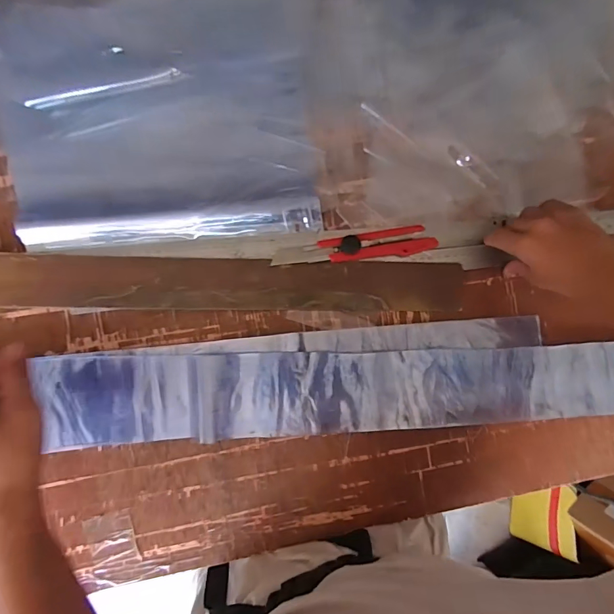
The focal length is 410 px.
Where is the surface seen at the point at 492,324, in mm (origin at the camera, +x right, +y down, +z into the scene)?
(223, 23, 466)

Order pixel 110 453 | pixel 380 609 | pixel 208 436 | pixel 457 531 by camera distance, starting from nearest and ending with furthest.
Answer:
pixel 380 609
pixel 208 436
pixel 110 453
pixel 457 531

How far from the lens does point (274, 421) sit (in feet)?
1.44

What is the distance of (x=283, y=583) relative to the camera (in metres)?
0.39

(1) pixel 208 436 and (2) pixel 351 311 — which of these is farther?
(2) pixel 351 311

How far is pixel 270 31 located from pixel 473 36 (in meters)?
0.22

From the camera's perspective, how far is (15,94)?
1.606 feet

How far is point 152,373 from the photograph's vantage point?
0.46m

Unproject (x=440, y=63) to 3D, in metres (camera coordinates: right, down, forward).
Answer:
(0.154, -0.269, 0.472)

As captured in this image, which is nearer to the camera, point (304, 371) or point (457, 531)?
point (304, 371)

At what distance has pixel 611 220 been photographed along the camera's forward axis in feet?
1.58

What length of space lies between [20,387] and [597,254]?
504 mm

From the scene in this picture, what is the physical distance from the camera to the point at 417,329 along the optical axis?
0.47 metres

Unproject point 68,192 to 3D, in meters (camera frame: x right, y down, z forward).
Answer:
(-0.237, -0.111, 0.470)

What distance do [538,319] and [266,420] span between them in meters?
0.34

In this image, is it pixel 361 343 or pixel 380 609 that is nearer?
pixel 380 609

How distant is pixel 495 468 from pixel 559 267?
0.807 feet

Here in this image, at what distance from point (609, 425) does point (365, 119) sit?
47.3 centimetres

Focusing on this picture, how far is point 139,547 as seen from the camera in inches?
17.77

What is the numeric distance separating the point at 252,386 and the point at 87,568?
0.853ft

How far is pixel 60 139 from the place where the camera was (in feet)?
1.56

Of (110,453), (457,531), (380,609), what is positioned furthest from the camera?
(457,531)

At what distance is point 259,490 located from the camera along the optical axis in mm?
456
